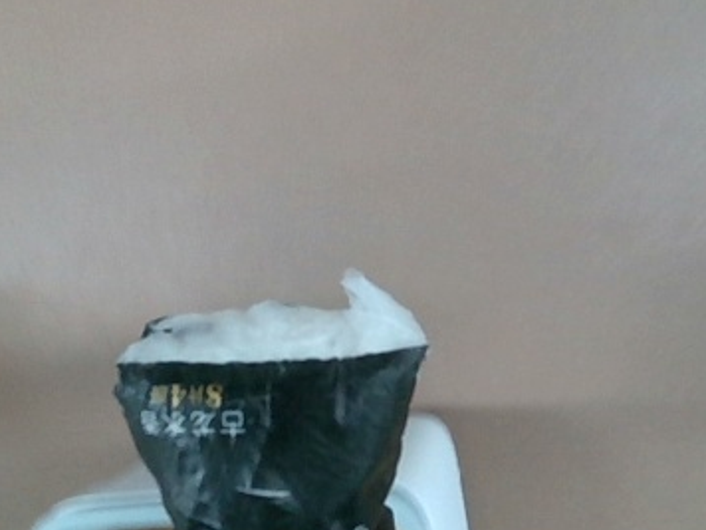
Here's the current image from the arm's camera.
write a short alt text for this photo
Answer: a torn-open black and white packet with upside-down chinese writing, in front of a plain beige-brown background.
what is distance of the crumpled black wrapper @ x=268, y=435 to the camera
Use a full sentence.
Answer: The depth of the crumpled black wrapper @ x=268, y=435 is 11 centimeters.
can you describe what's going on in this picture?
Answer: a crumpled black packet with a white, ragged top edge stands upside down near the bottom of the view, with white and gold printing on it. behind and below it is a pale, smooth object with rounded corners. the rest of the picture is a plain brownish surface.
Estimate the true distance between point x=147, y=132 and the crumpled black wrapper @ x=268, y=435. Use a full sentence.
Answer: Going straight from point x=147, y=132 to the crumpled black wrapper @ x=268, y=435 covers 31 centimeters.
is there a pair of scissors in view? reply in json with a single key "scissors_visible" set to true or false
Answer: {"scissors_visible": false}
